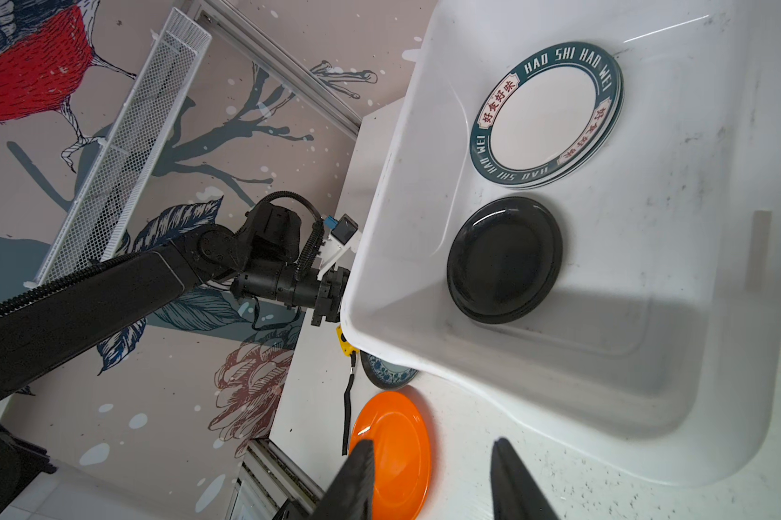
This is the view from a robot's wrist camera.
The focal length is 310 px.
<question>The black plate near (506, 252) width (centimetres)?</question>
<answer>15 centimetres.</answer>
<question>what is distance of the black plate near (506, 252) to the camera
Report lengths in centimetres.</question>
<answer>39 centimetres.</answer>
